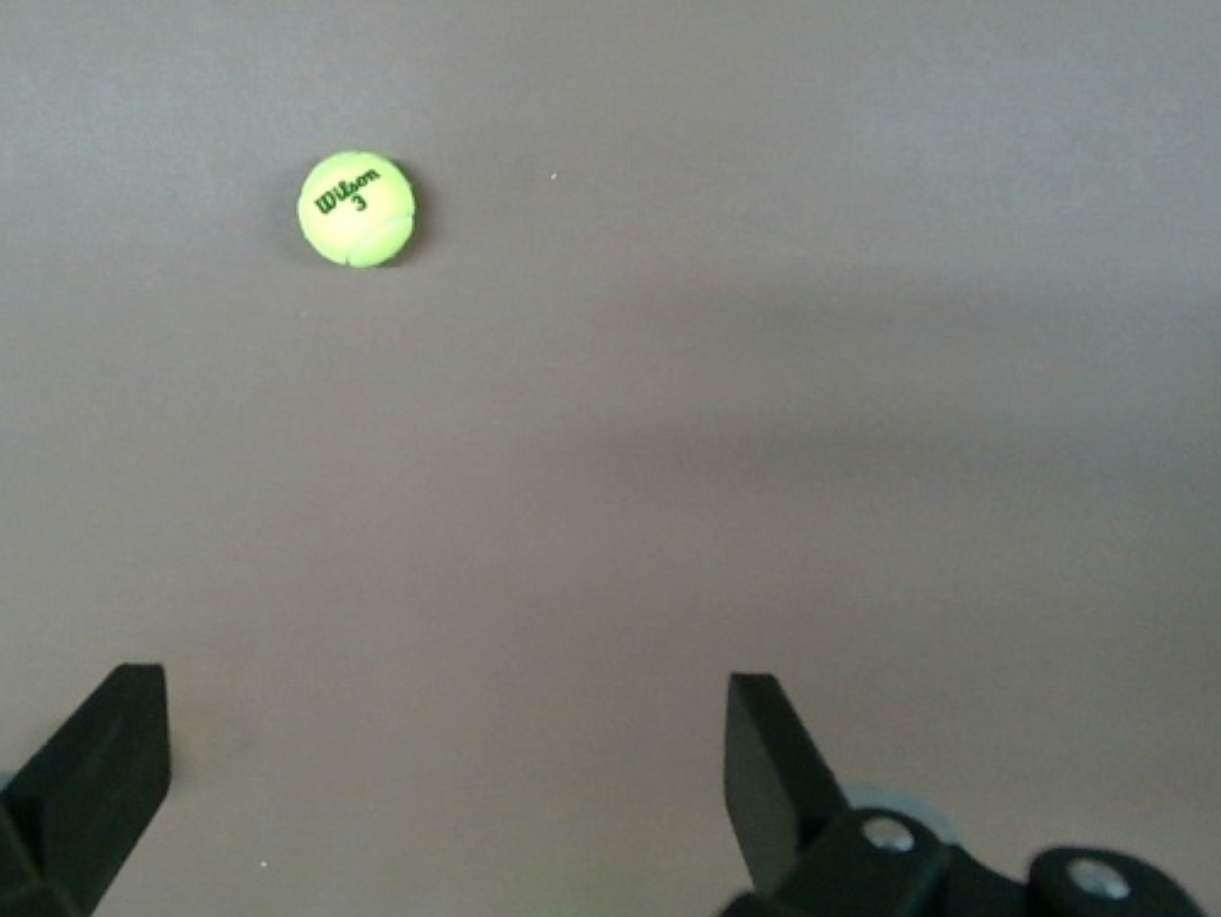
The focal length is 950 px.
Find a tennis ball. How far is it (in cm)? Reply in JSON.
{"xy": [356, 202], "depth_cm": 54.8}
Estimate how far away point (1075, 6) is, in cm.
58.9
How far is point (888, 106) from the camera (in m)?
0.60
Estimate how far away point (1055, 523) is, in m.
0.65
